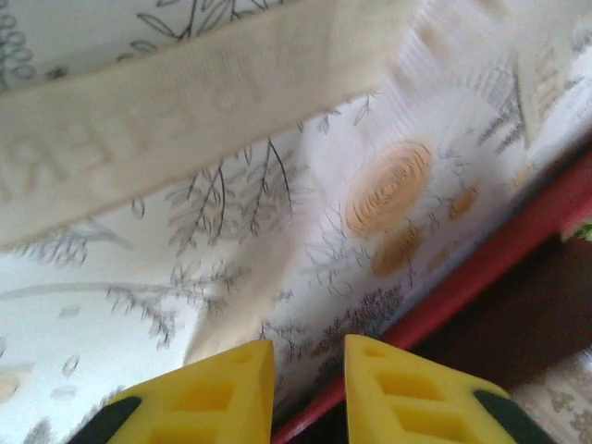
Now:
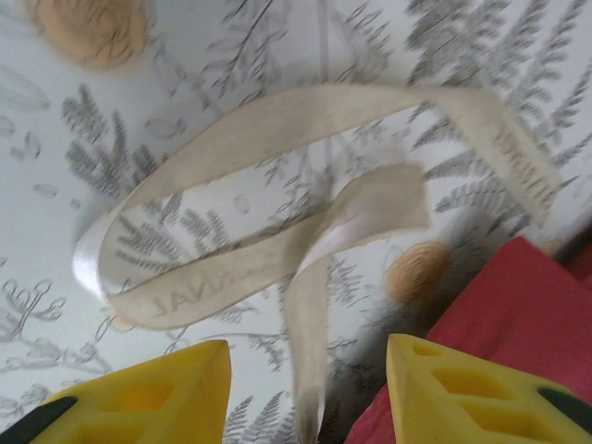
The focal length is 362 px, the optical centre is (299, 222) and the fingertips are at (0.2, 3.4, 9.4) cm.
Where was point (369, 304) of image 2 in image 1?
[317, 236]
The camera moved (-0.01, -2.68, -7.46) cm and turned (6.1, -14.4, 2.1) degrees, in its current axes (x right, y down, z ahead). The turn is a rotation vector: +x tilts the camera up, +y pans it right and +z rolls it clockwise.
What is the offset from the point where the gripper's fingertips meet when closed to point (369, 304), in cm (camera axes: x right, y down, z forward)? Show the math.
In image 1: (317, 236)
Lens distortion: small
Corrected for the turn = (317, 236) rotated by (-6.1, 14.4, -2.1) degrees = (413, 274)
Disparity in x = 413 - 369 = 44 px
Pixels from centre = 413 - 299 = 114 px
Depth = (focal length * move right - pixels from centre * move ahead) / disparity = (362 * (-0.01) - 114 * (-7.46)) / 44 = (-3.62 - (-850.44)) / 44 = 846.82 / 44 = 19.2 cm
Right of the camera = (x - centre x) * depth / focal length = (369 - 299) * 19.2 / 362 = 3.7 cm
Down from the camera = (y - centre y) * depth / focal length = (304 - 222) * 19.2 / 362 = 4.3 cm
From the fingertips = (right, down, depth) - fingertips = (3.7, 4.3, 19.2) - (0.2, 3.4, 9.4) = (3.5, 0.9, 9.8) cm
Is that point where the fingertips would close? no
